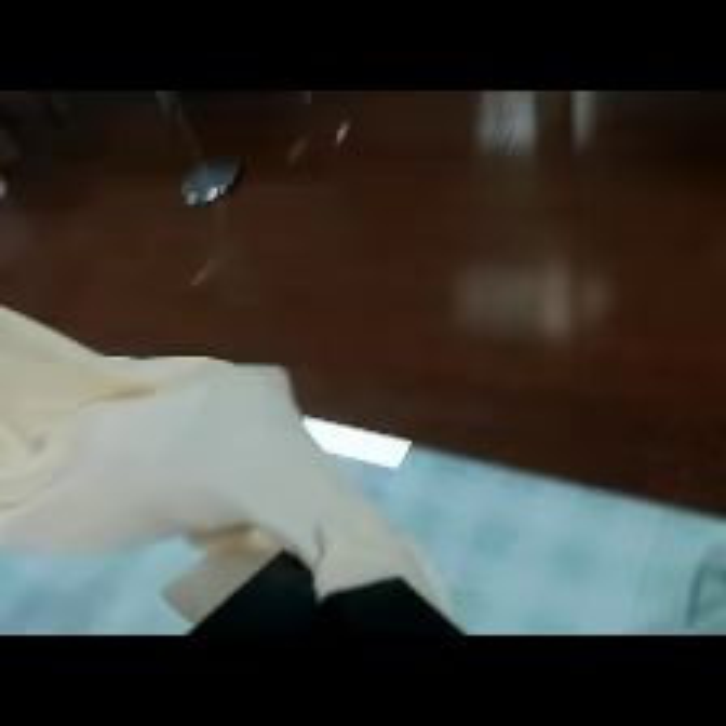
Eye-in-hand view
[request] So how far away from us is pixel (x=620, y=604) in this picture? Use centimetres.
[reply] 66.1
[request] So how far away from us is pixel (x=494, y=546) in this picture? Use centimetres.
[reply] 72.9
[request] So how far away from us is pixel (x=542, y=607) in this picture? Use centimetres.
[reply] 67.9
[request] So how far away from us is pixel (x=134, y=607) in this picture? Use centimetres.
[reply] 76.7
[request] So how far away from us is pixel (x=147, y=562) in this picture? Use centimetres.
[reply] 79.7
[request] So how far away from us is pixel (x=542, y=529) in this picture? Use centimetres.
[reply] 72.5
